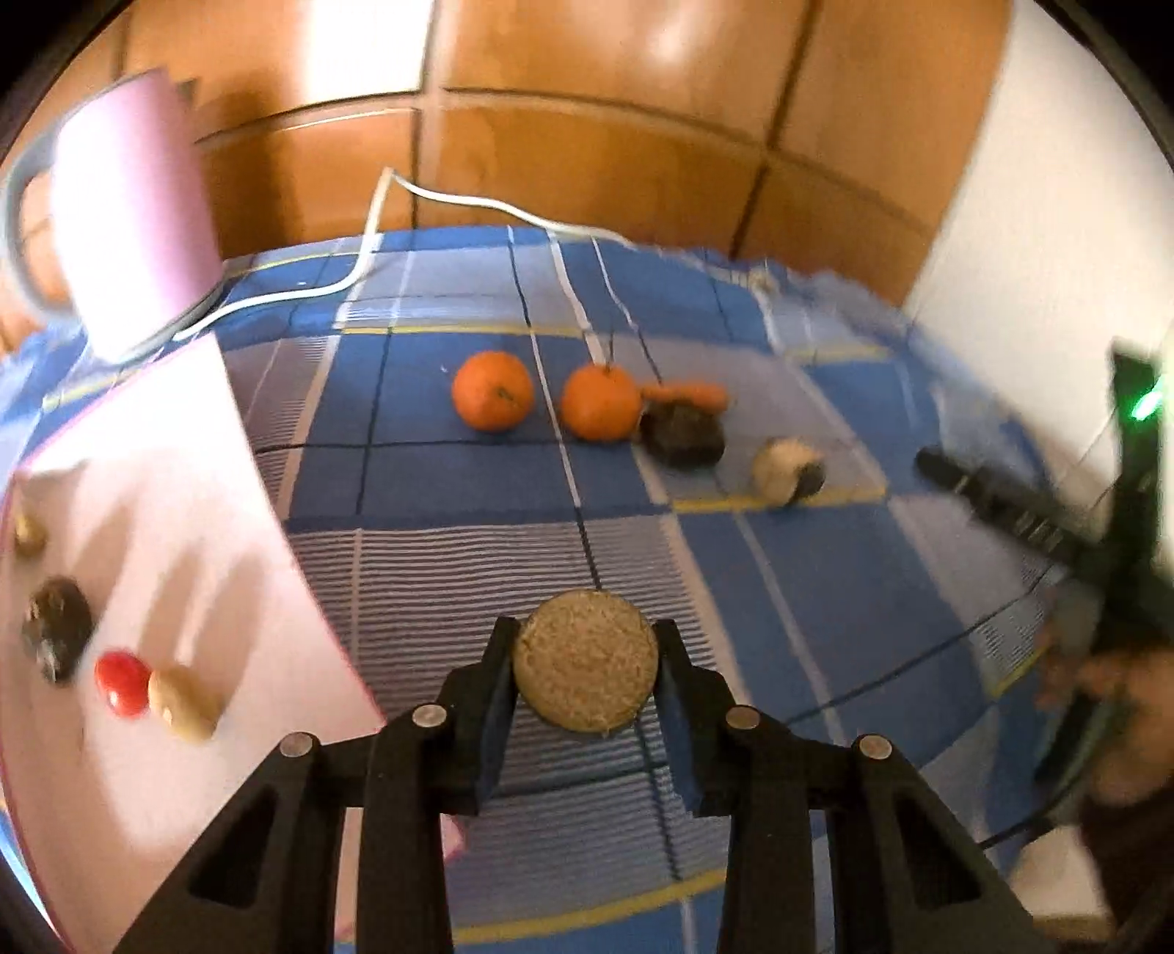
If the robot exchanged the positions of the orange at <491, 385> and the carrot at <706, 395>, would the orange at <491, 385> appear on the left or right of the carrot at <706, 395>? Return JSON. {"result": "right"}
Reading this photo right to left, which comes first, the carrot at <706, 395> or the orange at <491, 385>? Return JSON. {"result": "the carrot"}
